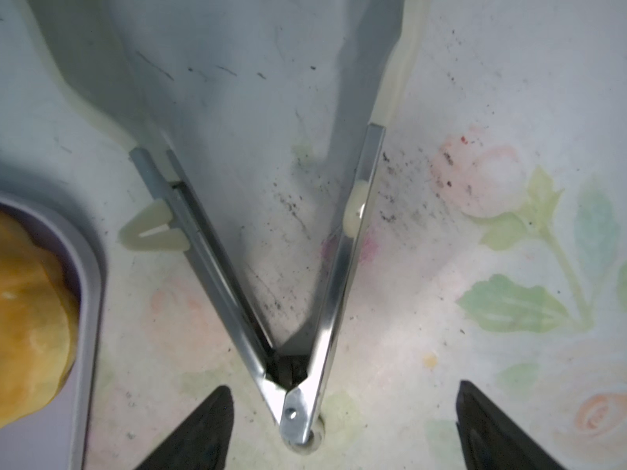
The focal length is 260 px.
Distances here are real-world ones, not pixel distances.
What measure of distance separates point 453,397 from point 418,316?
48 millimetres

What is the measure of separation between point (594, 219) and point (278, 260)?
0.148m

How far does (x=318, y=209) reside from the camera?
0.412 ft

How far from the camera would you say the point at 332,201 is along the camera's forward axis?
0.124 metres

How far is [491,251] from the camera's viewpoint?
11.7cm

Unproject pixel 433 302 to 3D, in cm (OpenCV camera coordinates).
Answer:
(5.9, 3.1, 12.5)

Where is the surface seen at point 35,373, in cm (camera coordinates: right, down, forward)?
(-12.1, 5.7, 12.8)

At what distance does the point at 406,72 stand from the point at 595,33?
0.076 m

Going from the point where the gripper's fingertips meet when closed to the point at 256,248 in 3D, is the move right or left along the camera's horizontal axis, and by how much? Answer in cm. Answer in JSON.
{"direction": "left", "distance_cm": 3.6}

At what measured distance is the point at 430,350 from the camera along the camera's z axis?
12.8cm

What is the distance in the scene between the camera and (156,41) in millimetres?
124

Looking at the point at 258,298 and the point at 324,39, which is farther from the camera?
the point at 258,298

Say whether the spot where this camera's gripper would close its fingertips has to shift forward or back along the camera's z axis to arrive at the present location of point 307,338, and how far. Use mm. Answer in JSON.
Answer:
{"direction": "forward", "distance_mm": 45}

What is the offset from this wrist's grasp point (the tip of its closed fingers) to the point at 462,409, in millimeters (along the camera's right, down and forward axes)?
(43, 2, -7)

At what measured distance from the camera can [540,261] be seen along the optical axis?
0.376 ft

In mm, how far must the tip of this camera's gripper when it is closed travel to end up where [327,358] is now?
27

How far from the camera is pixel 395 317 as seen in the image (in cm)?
12.8

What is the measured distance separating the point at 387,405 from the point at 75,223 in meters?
0.180

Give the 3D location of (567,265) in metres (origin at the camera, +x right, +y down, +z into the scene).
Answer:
(0.121, 0.013, 0.113)

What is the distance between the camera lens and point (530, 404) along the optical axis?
0.126 m

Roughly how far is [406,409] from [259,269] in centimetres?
10.5

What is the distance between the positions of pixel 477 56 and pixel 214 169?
123 mm

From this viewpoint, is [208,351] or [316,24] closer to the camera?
[316,24]

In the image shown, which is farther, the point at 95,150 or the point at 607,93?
the point at 95,150

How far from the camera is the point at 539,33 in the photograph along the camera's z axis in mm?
102
